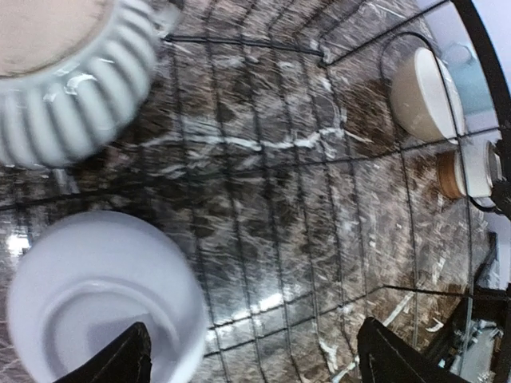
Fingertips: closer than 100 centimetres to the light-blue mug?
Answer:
Yes.
